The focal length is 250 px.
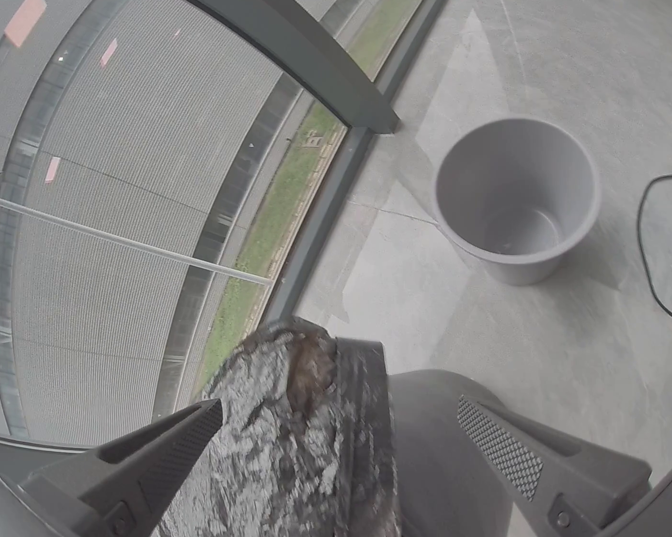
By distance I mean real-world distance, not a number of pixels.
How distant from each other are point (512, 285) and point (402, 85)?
786mm

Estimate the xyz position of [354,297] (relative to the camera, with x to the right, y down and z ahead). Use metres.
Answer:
(0.051, 0.080, 0.678)

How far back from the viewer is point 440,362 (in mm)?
486

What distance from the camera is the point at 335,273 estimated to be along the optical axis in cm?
74.6

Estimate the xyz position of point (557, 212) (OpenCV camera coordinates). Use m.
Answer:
(0.411, -0.108, 0.362)

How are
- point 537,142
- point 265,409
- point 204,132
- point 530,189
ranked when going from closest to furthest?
point 265,409, point 537,142, point 530,189, point 204,132

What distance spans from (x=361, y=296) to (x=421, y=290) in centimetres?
16.9

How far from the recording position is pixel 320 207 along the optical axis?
0.80m

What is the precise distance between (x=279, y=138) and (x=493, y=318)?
2.351 ft

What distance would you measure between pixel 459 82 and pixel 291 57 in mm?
507

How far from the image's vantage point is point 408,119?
71.5cm

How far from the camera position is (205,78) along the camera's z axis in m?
0.48

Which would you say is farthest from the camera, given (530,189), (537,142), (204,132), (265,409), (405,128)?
(405,128)

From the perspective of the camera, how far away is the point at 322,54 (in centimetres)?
50.0

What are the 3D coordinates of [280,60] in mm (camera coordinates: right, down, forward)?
(-153, -580, 561)

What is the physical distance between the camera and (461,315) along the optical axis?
1.592 feet

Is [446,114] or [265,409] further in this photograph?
[446,114]

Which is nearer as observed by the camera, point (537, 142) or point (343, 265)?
point (537, 142)

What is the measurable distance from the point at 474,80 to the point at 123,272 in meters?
1.12

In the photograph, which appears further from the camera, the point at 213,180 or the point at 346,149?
the point at 346,149

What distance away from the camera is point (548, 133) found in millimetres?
255

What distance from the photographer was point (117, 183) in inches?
17.33

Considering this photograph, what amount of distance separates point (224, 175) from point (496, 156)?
0.62 m
